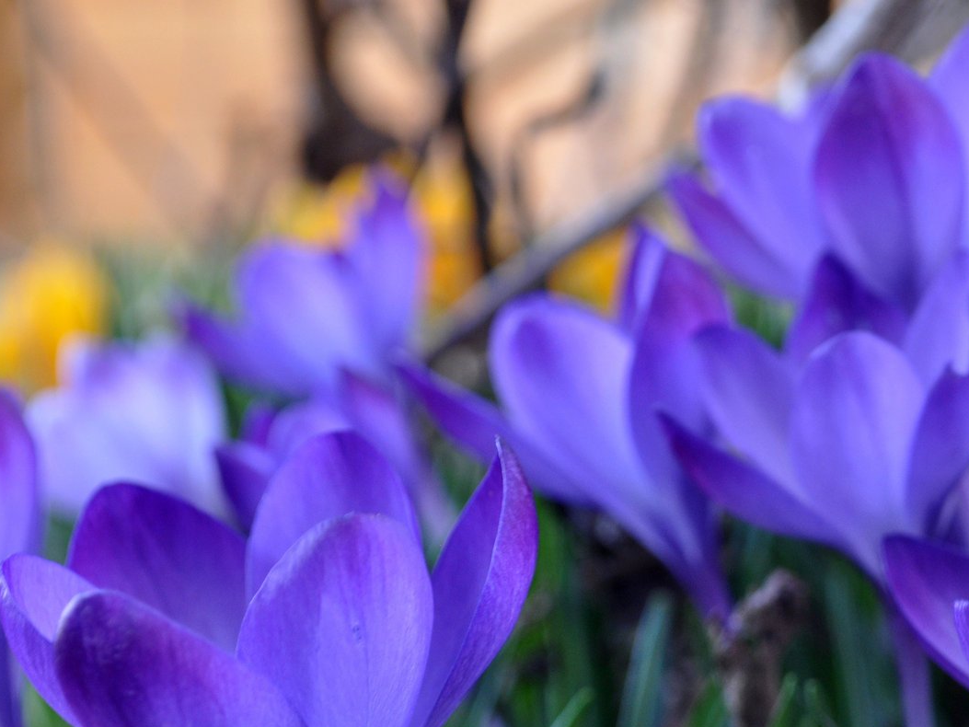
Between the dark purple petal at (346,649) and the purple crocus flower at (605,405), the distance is 92 mm.
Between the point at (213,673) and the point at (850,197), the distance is 124 mm.
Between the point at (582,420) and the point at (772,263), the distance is 40 mm.
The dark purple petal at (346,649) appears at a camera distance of 201 mm.
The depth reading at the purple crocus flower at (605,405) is 284 mm.
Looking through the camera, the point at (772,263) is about 297 mm away.
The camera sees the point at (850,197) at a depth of 275 mm.
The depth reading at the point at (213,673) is 194 mm.
